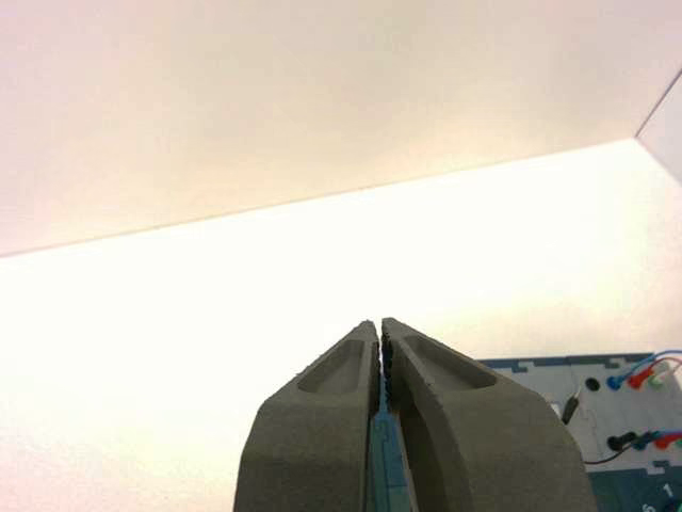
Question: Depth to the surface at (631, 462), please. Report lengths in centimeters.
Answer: 40.1 cm or so.

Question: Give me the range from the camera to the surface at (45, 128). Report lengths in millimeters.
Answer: Looks like 460 mm.

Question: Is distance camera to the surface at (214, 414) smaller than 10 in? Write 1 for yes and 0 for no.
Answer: 0

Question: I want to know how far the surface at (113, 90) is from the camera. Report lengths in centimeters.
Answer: Close to 45.2 cm.

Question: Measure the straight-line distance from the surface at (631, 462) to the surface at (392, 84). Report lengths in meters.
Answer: Looks like 0.461 m.

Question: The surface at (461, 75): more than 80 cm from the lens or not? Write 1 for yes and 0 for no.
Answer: 0

